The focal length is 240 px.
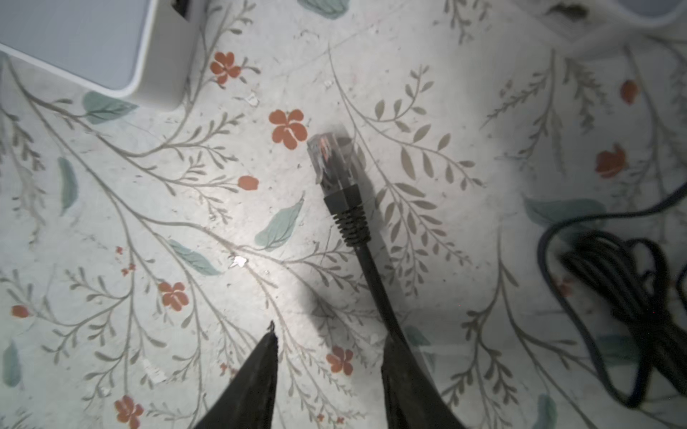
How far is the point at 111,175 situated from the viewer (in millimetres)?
115

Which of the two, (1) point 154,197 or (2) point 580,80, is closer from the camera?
(2) point 580,80

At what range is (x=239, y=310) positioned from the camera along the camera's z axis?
0.388 ft

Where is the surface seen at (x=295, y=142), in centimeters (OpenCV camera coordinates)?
(-1.5, -2.7, 10.5)

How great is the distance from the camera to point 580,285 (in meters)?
0.10

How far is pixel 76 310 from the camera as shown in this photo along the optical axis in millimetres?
127

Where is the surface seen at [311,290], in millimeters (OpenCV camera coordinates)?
(-9, 36, 113)

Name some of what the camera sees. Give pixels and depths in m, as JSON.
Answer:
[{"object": "white switch", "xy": [74, 41], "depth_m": 0.085}, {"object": "bench", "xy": [111, 208], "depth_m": 0.118}]

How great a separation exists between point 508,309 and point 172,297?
158 millimetres

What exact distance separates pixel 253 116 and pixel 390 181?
6.5 cm

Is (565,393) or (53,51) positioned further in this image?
(565,393)

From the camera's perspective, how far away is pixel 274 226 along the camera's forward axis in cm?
11.1

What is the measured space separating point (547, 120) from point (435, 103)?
0.144 ft

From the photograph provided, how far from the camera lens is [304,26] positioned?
0.322 ft

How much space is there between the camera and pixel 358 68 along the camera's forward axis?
98mm

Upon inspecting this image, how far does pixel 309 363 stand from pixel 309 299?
0.104ft

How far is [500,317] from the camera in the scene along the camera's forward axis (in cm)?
10.7
